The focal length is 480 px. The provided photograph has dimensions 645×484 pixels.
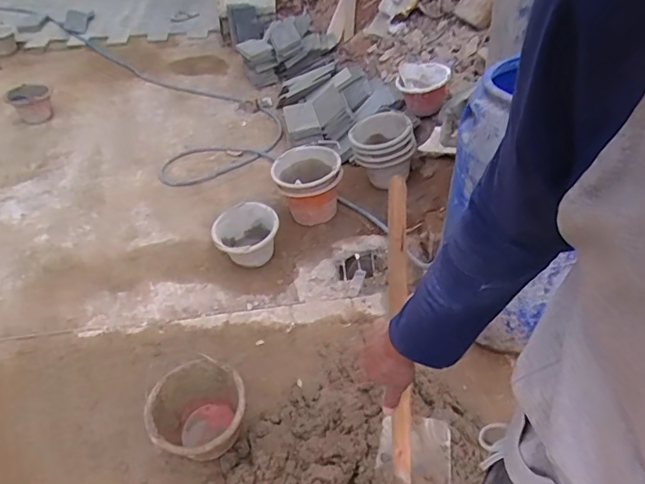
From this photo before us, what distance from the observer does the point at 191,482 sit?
3.952 ft

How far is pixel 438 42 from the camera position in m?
2.403

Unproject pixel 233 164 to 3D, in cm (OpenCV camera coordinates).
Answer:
(-43.3, -37.9, 233.4)

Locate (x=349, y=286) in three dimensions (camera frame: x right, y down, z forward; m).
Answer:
(0.097, 0.156, 1.686)

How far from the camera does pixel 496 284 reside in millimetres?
462

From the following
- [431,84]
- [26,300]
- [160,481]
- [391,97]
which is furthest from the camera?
[391,97]

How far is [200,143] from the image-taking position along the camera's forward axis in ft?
8.170

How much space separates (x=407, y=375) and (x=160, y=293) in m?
1.373

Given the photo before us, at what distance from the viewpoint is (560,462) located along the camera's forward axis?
0.307 metres

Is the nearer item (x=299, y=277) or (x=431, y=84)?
(x=299, y=277)

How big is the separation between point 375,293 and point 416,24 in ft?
5.322

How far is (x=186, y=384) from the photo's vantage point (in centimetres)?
127.8

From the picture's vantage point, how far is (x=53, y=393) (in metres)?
1.469

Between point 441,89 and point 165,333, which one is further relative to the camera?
point 441,89

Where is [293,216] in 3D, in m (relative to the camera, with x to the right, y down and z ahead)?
(-0.127, -0.112, 2.112)

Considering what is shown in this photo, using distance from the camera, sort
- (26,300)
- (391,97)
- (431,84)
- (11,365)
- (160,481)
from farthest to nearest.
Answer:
(391,97) > (431,84) > (26,300) > (11,365) > (160,481)

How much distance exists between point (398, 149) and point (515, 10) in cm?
73.6

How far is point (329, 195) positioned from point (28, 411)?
50.25 inches

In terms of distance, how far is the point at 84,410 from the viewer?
140.7cm

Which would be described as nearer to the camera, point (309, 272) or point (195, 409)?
point (195, 409)

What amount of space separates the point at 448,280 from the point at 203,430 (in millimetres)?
1106

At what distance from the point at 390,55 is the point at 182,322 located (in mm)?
1781

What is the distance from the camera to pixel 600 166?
219 mm
